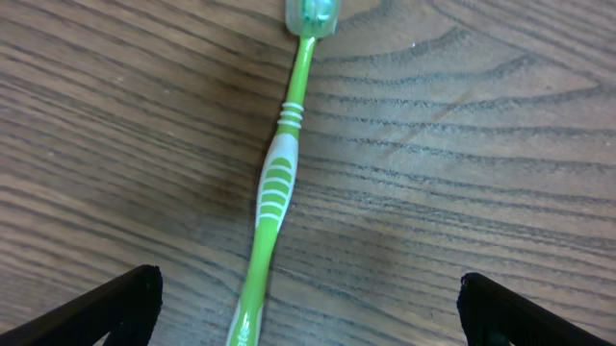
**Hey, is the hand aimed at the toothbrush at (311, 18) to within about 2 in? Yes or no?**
No.

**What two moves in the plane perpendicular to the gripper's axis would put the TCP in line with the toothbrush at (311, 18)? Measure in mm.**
Right: 2 mm, up: 73 mm.

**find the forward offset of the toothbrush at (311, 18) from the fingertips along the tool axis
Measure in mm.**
55 mm.

